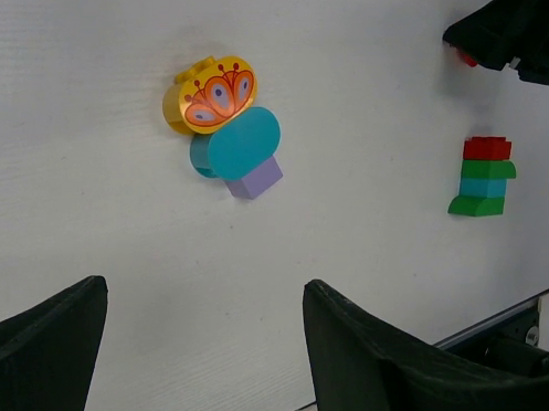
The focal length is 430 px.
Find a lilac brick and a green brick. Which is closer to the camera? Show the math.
Lilac brick: pixel (247, 187), depth ≈ 31.2 cm
Green brick: pixel (473, 169), depth ≈ 45.1 cm
Comparison: 31.2 < 45.1
Closer to the camera: lilac brick
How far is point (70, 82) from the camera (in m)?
0.28
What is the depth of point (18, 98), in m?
0.26
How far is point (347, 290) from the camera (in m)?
0.41
